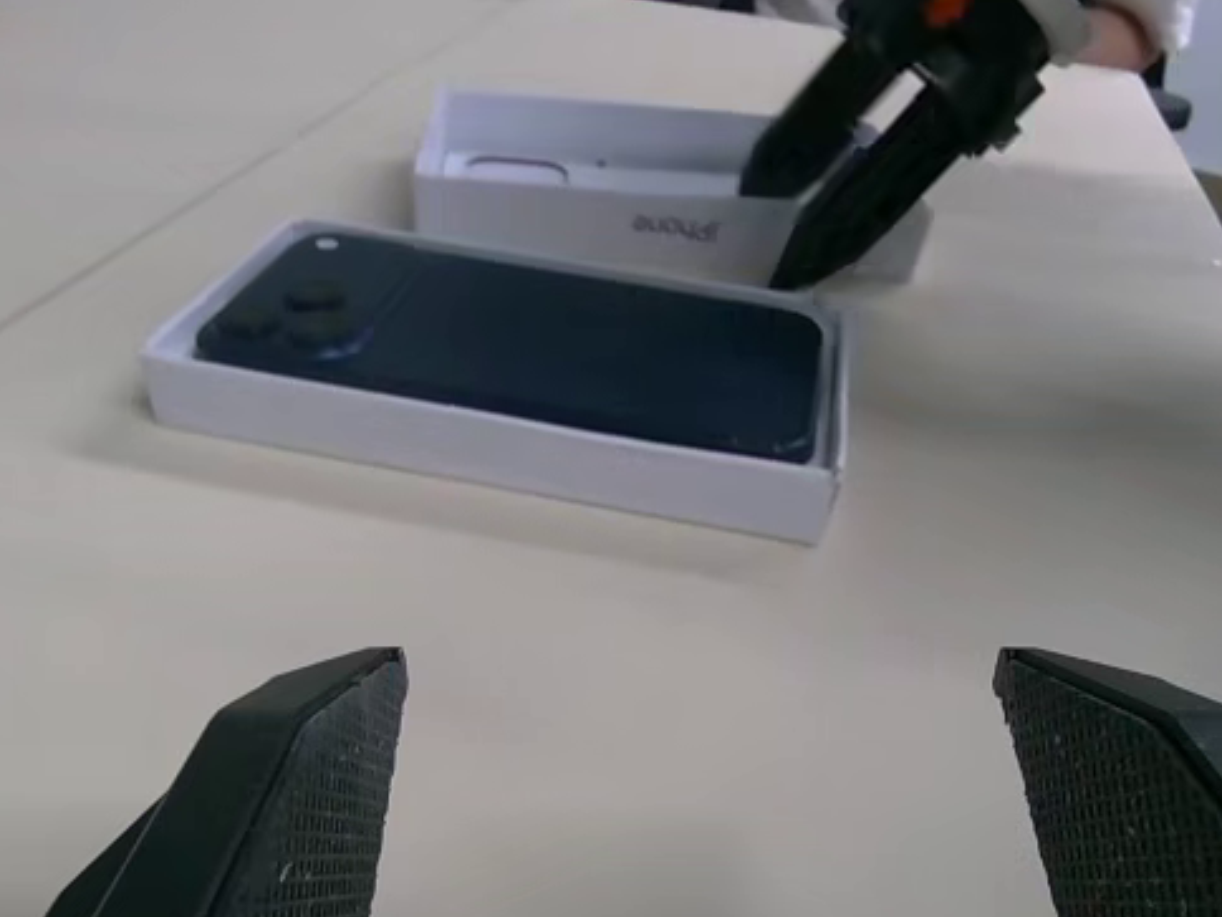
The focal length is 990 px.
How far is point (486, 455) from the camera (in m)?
0.238
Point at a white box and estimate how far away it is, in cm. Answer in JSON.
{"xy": [546, 461], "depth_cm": 23.5}
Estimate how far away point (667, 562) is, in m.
0.233
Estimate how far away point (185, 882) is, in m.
0.062
